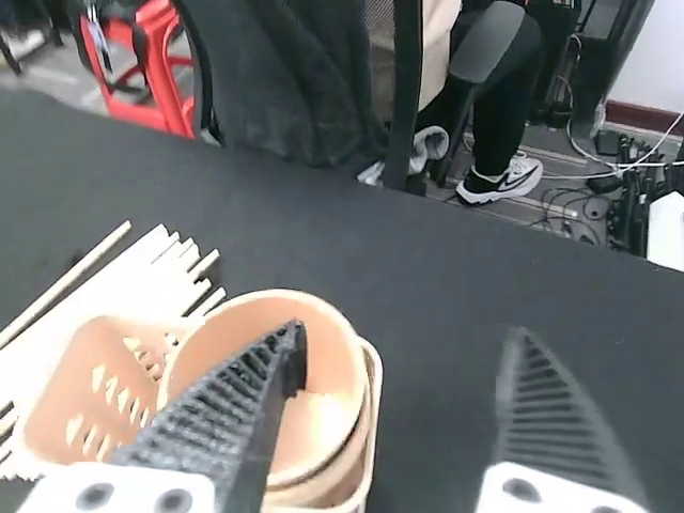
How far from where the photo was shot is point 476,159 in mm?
1210

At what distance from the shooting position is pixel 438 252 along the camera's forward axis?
17.38 inches

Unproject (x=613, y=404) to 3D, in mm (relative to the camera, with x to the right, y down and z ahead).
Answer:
(203, 113, 356)

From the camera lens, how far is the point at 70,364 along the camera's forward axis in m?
0.240

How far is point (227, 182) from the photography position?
0.506 meters

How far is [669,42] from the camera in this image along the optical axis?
1.328 metres

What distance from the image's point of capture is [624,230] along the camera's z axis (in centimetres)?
112.8

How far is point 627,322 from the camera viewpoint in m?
0.394

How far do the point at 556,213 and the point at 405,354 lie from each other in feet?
3.377

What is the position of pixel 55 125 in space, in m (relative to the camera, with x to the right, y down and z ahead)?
(-0.330, -0.147, 0.572)

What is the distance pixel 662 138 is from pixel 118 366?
161.3 cm

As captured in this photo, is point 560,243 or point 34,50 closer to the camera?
point 560,243

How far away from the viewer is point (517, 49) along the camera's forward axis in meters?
0.841

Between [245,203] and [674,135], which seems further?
[674,135]

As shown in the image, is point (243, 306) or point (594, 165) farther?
point (594, 165)

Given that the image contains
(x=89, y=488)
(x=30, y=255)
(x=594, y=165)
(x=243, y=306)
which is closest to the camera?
(x=89, y=488)

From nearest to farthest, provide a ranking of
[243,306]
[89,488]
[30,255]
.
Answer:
[89,488] < [243,306] < [30,255]

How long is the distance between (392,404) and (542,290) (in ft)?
0.542

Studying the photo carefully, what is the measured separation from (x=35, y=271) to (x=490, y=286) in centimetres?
41.1

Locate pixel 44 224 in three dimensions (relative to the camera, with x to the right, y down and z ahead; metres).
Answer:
(-0.289, -0.025, 0.483)

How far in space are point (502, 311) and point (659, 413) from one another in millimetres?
128

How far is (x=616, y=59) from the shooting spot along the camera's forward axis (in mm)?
1381

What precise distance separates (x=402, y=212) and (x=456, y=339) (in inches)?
5.46
